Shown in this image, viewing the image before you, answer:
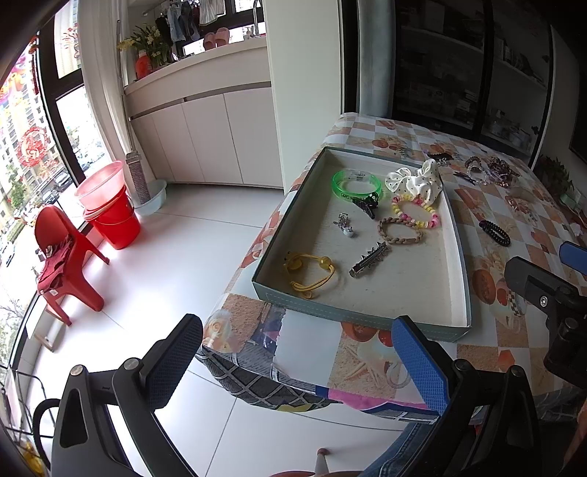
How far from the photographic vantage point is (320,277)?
235 millimetres

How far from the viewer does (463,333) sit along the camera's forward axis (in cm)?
15.8

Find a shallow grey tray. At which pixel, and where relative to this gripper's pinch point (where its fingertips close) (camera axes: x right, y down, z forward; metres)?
(360, 316), offset (0.053, 0.019, 0.046)

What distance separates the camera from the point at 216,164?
3.957 feet

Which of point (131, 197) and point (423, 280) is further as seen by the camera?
point (131, 197)

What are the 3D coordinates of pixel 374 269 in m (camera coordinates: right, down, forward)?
(0.086, 0.021, 0.237)

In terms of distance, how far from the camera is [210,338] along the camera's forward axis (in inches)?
8.09

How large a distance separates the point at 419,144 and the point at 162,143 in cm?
142.5

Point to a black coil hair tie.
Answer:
(494, 232)

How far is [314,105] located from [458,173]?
1.837 ft

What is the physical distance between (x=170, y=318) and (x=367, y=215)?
89.7cm

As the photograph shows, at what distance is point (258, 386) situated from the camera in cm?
24.1

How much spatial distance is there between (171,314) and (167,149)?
1043mm

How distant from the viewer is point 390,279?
0.750 ft

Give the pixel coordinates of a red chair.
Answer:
(76,267)

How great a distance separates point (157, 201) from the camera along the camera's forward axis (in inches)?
51.51

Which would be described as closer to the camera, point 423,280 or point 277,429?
point 423,280

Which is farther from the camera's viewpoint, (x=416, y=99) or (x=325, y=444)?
(x=416, y=99)

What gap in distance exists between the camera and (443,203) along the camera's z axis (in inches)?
11.06

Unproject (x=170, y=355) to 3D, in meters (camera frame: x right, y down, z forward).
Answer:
(-0.049, 0.041, 0.071)
